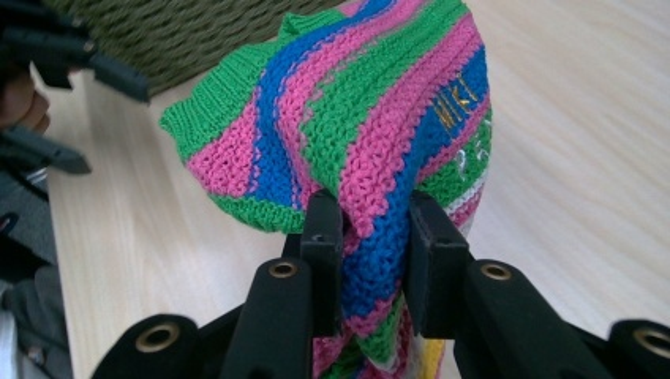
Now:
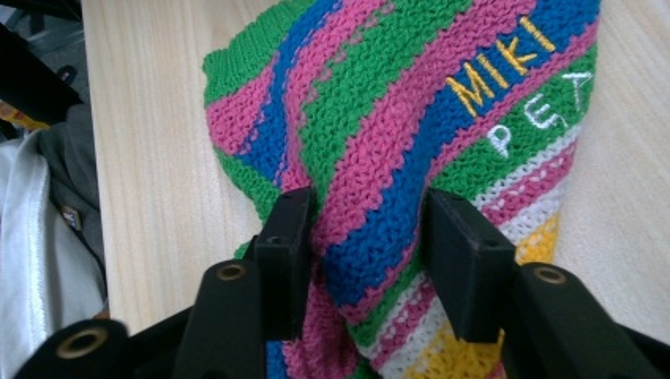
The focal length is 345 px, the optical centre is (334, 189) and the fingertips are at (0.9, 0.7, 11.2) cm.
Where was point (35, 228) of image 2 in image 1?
[8, 369]
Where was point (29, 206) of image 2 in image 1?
[2, 352]
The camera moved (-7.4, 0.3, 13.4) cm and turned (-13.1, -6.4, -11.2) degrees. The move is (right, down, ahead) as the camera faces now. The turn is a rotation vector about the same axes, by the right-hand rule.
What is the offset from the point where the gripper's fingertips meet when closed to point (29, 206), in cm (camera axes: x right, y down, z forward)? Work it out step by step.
Match in image 1: (2, 352)
Lens distortion: small
With the camera's turn undone = (2, 352) rotated by (13.1, 6.4, 11.2) degrees = (70, 201)
Shift in x = 70 - 29 = 41 px
Pixels from centre = 70 - 334 = -264 px
Depth = (focal length * move right - pixels from centre * move ahead) / shift = (345 * (-7.4) - (-264) * 13.4) / 41 = (-2553 - (-3537.6)) / 41 = 984.6 / 41 = 24.0 cm
Right of the camera: about -21.5 cm
Down from the camera: about 1.2 cm
Offset = (right, down, depth) - fingertips = (-21.5, 1.2, 24.0) - (0.9, 0.7, 11.2) = (-22.4, 0.5, 12.8) cm
Between the fingers? no
